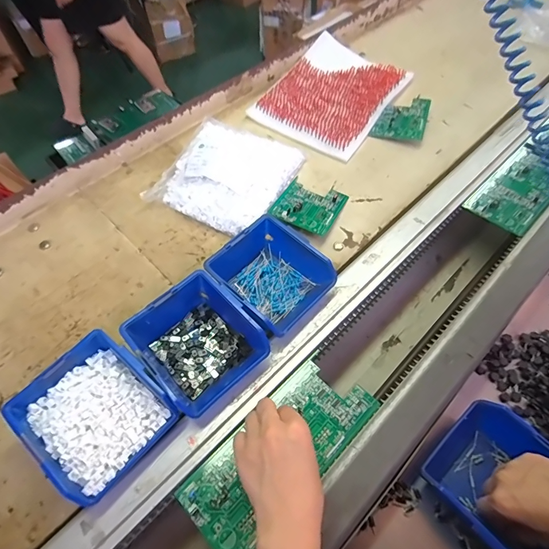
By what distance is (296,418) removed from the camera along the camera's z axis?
343mm

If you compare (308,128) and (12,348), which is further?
(308,128)

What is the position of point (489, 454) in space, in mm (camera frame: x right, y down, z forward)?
(245, 206, 422)

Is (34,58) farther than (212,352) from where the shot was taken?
Yes

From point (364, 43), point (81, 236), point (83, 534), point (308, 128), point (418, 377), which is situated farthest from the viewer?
point (364, 43)

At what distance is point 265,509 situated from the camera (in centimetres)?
29.9

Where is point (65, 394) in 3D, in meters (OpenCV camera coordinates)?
(-0.217, 0.124, 0.383)

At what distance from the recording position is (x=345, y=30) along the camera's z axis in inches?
32.22

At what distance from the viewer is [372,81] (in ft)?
2.390

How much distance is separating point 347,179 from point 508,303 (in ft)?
0.995

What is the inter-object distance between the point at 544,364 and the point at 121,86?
2.332 m

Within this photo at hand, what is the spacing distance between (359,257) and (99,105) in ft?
6.796

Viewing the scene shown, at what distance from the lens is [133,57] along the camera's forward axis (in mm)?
1684

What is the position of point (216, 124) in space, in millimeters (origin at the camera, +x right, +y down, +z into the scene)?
(-101, -261, 642)

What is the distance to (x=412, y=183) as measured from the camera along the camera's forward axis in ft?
2.023

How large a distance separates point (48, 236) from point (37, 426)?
28.7cm

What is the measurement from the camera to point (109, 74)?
6.664ft

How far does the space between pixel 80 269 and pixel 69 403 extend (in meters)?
0.204

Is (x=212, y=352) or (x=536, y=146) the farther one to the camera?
(x=536, y=146)

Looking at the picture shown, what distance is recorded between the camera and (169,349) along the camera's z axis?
1.496ft

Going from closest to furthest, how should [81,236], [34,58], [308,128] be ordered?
[81,236], [308,128], [34,58]

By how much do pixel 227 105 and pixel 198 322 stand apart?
1.484 ft

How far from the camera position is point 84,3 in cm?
182.2
